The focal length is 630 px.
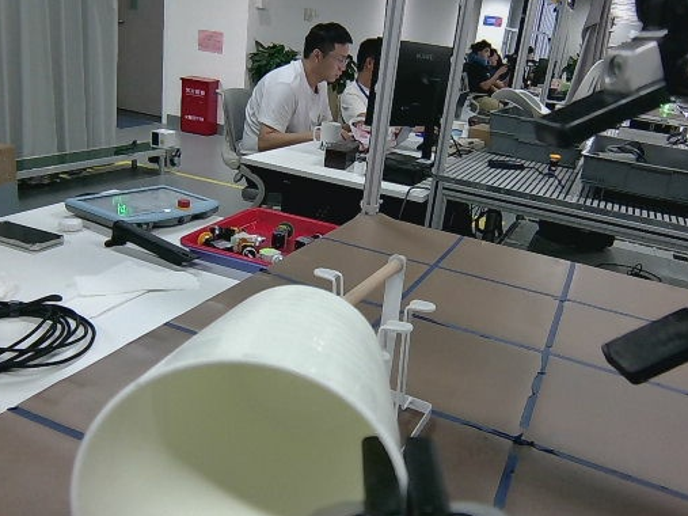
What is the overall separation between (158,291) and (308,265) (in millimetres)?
271

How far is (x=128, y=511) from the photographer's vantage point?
165 millimetres

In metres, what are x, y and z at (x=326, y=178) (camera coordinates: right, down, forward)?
(-0.059, -0.265, 2.098)

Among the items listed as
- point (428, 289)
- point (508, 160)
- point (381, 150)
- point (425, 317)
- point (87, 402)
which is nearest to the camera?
point (87, 402)

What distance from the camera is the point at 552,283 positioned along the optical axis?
1.180 m

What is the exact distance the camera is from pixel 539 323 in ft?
3.271

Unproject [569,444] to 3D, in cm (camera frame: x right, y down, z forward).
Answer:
(25.1, 20.8, 69.8)

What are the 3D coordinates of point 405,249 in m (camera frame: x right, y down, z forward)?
(0.124, -0.018, 1.269)

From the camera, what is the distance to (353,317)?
19.4 cm

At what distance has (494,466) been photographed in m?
0.648

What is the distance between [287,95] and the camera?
2893mm

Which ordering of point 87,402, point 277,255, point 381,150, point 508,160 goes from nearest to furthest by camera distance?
1. point 87,402
2. point 277,255
3. point 381,150
4. point 508,160

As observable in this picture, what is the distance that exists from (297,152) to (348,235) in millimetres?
1169

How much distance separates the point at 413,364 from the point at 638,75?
65.8 cm

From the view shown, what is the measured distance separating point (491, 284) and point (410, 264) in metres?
0.156

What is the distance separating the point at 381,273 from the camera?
63.7 centimetres

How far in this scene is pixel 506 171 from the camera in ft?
7.051

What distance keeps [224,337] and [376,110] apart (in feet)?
4.104

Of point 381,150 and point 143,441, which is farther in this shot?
point 381,150

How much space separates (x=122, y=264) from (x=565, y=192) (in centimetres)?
134.8

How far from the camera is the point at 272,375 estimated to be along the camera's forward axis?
0.217 meters

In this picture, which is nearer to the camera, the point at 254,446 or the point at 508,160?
the point at 254,446

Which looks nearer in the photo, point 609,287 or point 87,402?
point 87,402
